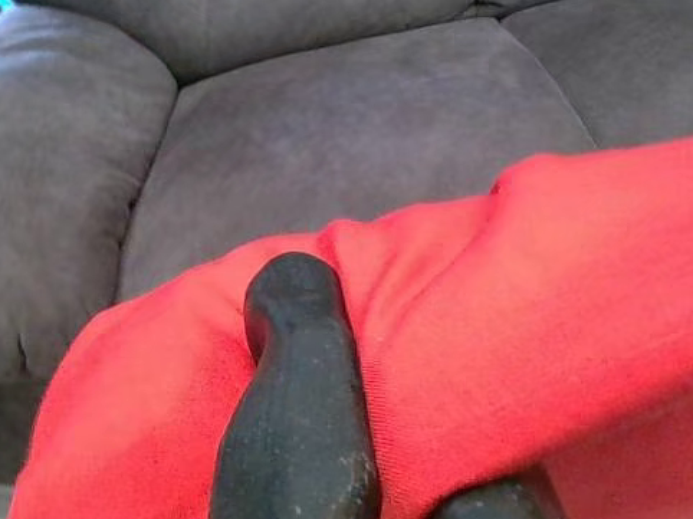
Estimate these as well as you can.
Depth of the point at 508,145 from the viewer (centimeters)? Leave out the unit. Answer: 55.6
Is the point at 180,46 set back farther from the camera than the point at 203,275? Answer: Yes
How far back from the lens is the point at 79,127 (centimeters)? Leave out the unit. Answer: 58.3
